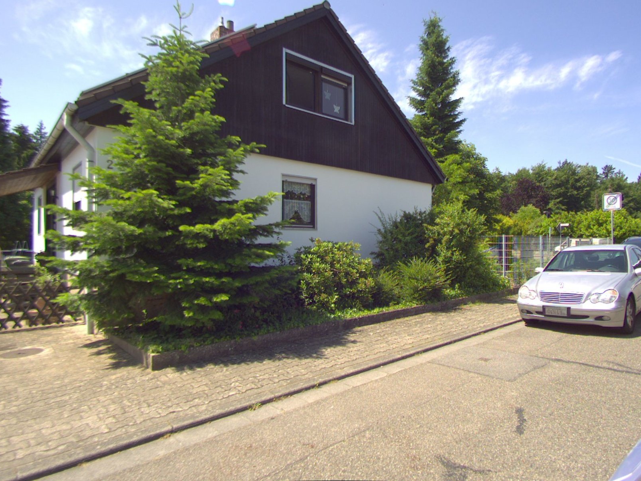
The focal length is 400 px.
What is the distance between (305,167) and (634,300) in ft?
23.5

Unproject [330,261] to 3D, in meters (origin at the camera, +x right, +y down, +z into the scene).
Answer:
(0.21, 0.40, 7.87)

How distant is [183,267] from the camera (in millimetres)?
5613

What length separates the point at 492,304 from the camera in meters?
9.07

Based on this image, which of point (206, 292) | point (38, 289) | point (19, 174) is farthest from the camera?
point (19, 174)

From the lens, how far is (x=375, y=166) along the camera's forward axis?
37.1 ft

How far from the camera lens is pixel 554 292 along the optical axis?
6621mm

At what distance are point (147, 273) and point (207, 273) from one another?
0.78 metres

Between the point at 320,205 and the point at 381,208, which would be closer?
the point at 320,205

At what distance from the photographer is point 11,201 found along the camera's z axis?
26.2m

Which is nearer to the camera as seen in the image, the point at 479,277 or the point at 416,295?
the point at 416,295

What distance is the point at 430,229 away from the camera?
9.82 m

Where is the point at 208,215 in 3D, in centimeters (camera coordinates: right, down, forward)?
(-160, -35, 584)

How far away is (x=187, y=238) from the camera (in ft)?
17.5

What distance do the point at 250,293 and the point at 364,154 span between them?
6466 millimetres

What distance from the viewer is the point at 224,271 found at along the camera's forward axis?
5.67m

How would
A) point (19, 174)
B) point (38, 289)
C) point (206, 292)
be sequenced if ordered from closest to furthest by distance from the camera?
point (206, 292)
point (38, 289)
point (19, 174)

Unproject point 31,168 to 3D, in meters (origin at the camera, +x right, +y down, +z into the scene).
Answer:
(-6.92, -1.65, 9.90)

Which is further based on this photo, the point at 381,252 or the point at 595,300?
the point at 381,252

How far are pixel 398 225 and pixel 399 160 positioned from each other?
2668 millimetres

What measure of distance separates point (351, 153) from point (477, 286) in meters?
4.69

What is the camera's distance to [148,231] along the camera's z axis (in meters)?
5.29

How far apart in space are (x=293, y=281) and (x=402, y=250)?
3097 millimetres
